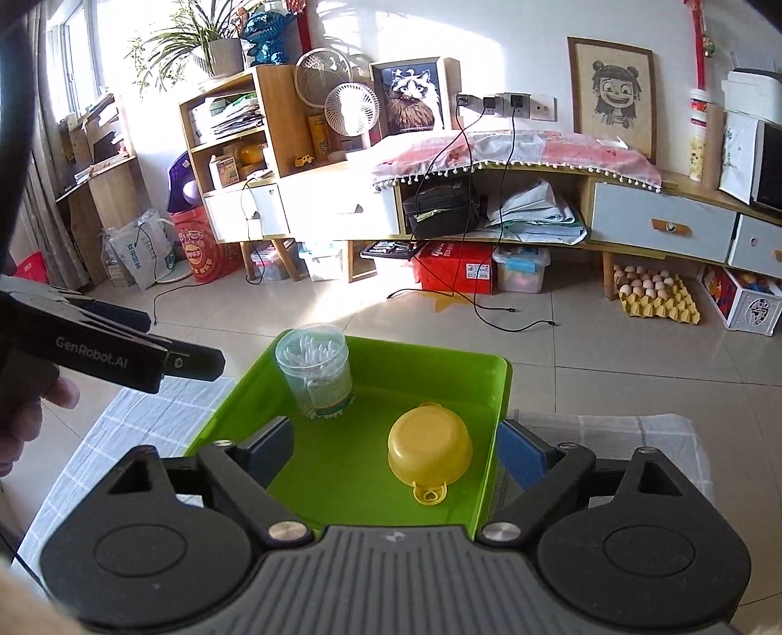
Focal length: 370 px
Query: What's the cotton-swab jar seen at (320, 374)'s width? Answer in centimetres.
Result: Probably around 6.5 cm.
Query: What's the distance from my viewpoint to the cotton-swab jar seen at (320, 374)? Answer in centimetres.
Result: About 33.4 cm from the camera.
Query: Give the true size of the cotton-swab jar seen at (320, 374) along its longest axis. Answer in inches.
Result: 3.7 in, roughly.
